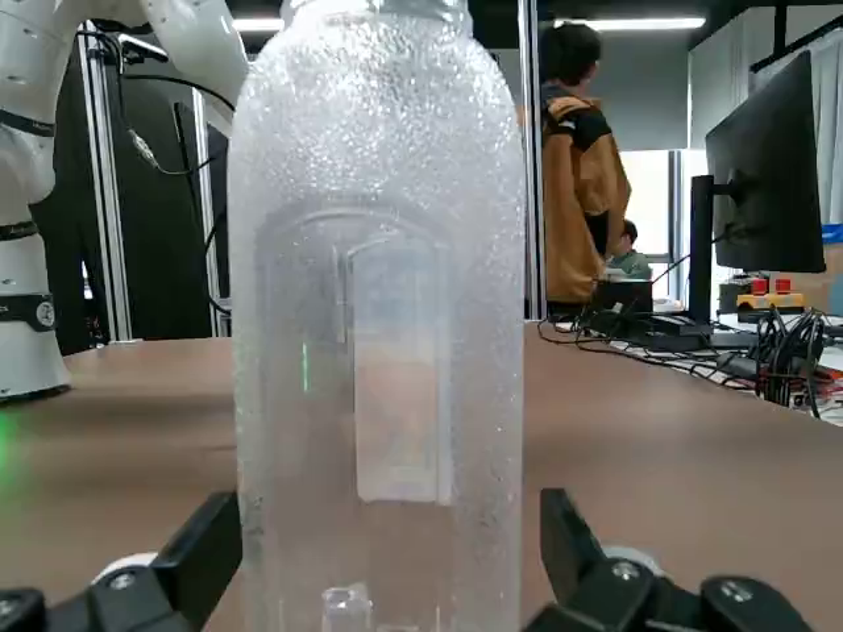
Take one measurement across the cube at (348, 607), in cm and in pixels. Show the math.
Real span ~ 1.3 cm
Endpoints: (323, 607), (373, 607)
Span in the image = 373 - 323 = 50 px
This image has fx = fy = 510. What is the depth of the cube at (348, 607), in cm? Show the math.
Depth = focal length * real span / span in the image = 510 * 1.3 / 50 = 13.3 cm
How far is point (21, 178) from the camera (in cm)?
71.9
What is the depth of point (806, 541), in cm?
28.8
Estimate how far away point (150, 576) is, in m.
0.10
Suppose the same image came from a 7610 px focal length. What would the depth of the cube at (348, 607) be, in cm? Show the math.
Depth = focal length * real span / span in the image = 7610 * 1.3 / 50 = 197.9 cm
